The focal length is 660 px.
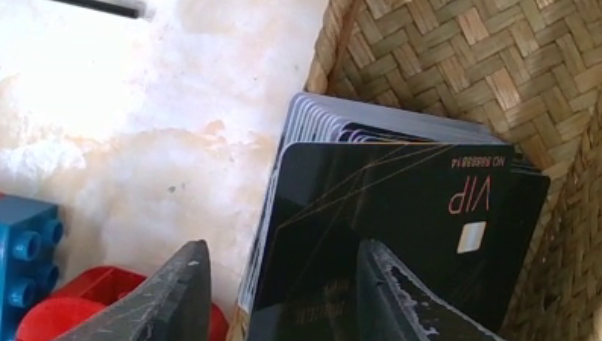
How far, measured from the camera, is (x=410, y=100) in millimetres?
207

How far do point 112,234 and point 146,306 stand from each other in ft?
0.432

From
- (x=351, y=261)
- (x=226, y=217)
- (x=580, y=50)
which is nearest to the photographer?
(x=351, y=261)

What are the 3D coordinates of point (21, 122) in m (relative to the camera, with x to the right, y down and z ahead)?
(-0.095, -0.017, 0.223)

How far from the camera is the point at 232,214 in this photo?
0.723 ft

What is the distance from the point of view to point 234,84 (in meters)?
0.213

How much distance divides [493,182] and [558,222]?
4.3cm

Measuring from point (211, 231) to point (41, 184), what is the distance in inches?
2.42

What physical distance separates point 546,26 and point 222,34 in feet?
0.332

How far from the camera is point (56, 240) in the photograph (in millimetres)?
223

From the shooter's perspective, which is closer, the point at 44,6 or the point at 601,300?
the point at 601,300

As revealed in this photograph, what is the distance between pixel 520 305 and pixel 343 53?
98mm

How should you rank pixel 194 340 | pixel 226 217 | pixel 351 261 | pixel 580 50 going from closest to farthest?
pixel 194 340
pixel 351 261
pixel 580 50
pixel 226 217

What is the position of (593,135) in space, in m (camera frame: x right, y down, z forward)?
(0.088, -0.011, 0.197)

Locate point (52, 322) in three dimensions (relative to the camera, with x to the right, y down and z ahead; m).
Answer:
(-0.076, 0.046, 0.199)

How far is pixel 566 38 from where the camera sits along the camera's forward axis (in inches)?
7.85

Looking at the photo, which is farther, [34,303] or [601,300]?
[34,303]

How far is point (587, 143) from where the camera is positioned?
200mm

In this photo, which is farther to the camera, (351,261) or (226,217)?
(226,217)

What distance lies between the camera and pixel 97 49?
0.708ft

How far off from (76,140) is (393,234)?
12.3 cm

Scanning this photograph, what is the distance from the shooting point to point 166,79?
215 millimetres

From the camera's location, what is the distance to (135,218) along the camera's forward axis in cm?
22.4
